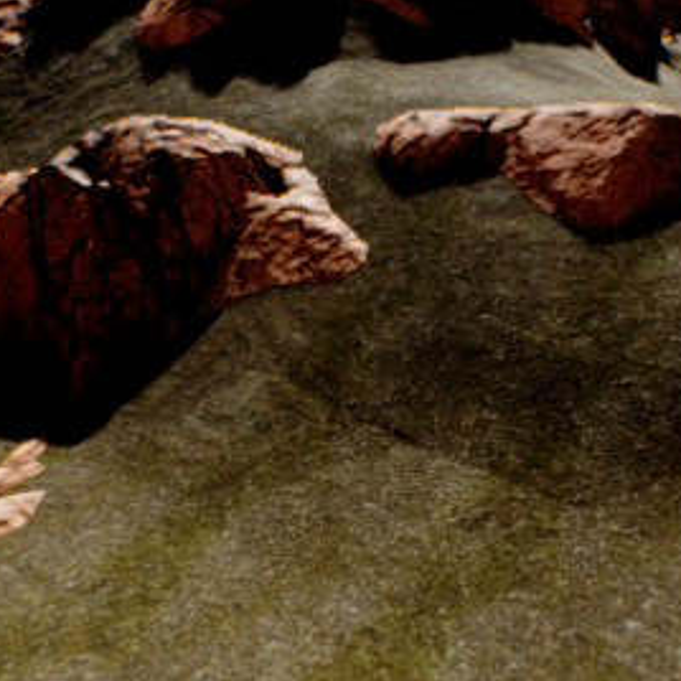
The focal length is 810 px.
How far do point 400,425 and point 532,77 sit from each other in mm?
10554

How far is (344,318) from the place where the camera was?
1174 cm

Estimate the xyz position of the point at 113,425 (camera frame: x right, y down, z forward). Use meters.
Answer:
(-3.21, 1.26, 11.47)

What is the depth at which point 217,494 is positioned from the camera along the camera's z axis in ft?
32.5

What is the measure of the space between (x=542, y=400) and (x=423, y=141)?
573 centimetres

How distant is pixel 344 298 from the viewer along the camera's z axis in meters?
12.1

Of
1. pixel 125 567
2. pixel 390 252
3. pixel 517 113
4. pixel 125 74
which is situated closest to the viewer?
pixel 125 567

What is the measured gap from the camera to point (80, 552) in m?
9.30

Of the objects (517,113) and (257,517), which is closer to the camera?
(257,517)

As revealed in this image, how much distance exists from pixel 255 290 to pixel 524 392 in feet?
15.6

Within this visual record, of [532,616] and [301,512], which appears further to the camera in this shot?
[301,512]

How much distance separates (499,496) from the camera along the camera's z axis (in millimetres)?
8957

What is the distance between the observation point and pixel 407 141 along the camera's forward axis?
13.9 m

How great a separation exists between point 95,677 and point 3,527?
3112 mm

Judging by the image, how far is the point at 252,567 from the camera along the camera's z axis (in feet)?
28.6

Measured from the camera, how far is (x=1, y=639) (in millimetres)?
8137

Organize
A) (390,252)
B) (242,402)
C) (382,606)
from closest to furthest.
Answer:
(382,606), (242,402), (390,252)

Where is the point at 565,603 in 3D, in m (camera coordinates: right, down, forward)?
(2.18, 2.57, 7.57)

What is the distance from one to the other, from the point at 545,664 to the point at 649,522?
210cm

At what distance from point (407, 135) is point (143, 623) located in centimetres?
913

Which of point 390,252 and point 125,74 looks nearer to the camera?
point 390,252

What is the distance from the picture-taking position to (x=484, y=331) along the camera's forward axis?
10780 millimetres

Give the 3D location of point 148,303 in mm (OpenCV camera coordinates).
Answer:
(-2919, -486, 12624)
